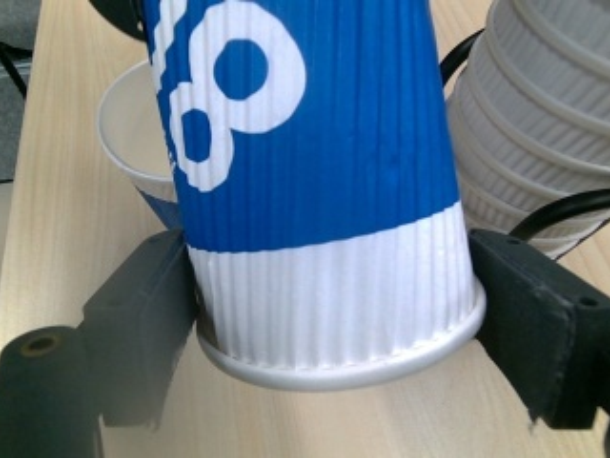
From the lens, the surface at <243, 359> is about 9.4 centimeters away.
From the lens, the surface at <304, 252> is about 8.4 centimeters away.
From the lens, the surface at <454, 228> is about 9.0 centimeters away.
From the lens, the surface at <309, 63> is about 7.5 centimeters away.
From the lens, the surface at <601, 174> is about 12.7 centimeters away.
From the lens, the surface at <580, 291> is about 7.2 centimeters away.
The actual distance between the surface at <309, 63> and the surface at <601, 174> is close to 10.3 centimeters.
